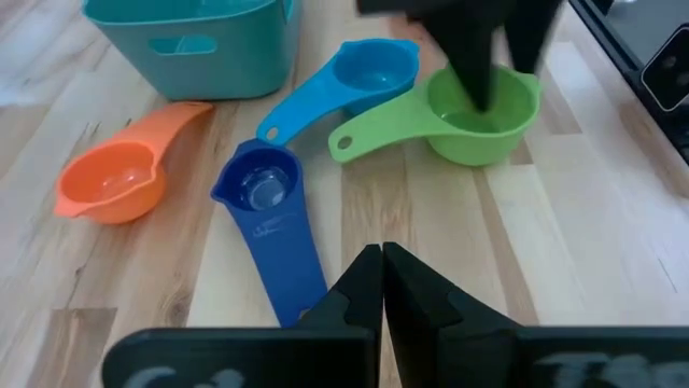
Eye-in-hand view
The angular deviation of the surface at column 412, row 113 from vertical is 79 deg.
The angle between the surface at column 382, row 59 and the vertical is 27 deg.
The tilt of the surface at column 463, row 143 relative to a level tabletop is 81 deg.
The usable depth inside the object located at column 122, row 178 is 2.2 cm.
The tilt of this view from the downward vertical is 35 deg.
